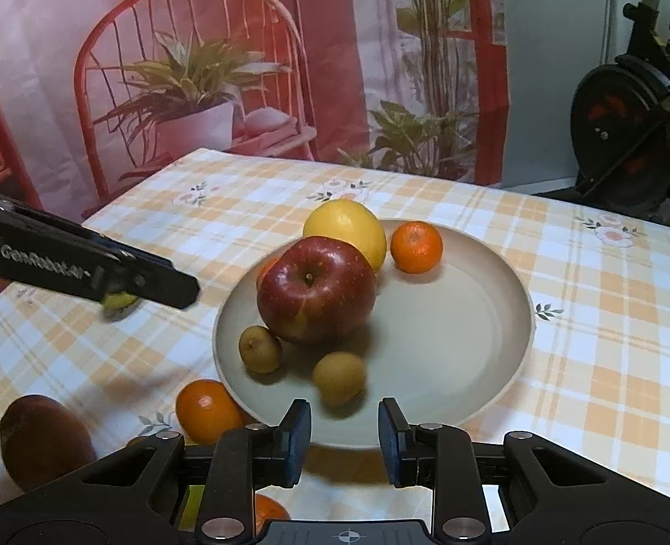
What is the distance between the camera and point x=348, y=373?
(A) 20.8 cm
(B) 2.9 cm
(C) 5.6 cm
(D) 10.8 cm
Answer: A
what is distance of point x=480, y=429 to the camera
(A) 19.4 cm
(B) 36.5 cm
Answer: A
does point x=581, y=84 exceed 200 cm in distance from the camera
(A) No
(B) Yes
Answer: A
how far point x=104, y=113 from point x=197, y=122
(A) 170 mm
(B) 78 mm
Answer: A
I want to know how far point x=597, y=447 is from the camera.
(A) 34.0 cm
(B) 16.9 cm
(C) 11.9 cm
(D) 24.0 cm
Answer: B
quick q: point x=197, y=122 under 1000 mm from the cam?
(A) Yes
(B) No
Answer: A
